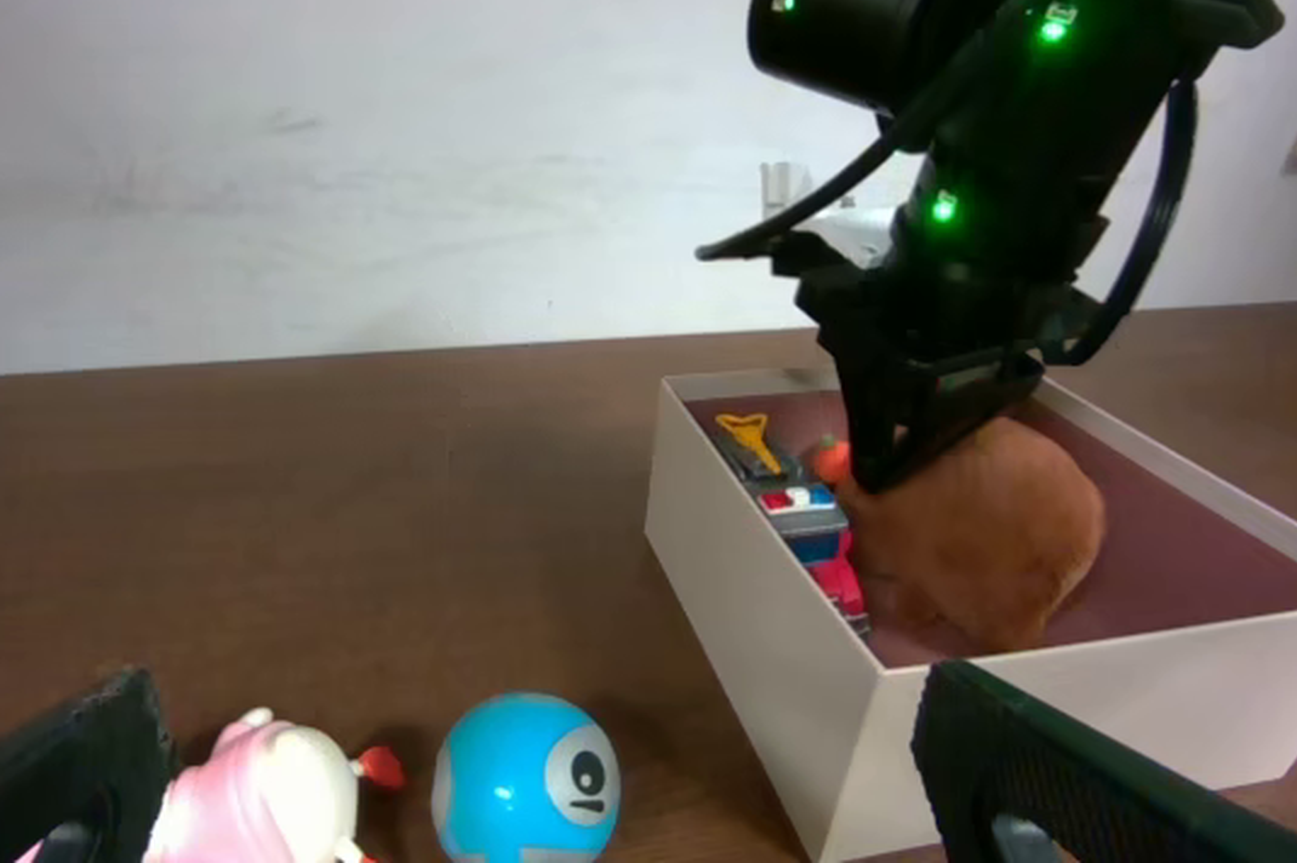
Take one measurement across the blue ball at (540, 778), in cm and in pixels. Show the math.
Physical span ≈ 5.5 cm
Opposite edges: (435, 778), (619, 778)
Apparent span = 619 - 435 = 184 px
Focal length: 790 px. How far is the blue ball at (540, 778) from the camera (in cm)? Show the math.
Depth = focal length * physical span / apparent span = 790 * 5.5 / 184 = 23.6 cm
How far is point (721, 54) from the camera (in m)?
0.567
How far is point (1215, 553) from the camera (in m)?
0.302
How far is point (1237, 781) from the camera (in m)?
0.290
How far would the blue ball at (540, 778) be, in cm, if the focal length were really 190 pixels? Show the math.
Depth = focal length * physical span / apparent span = 190 * 5.5 / 184 = 5.7 cm
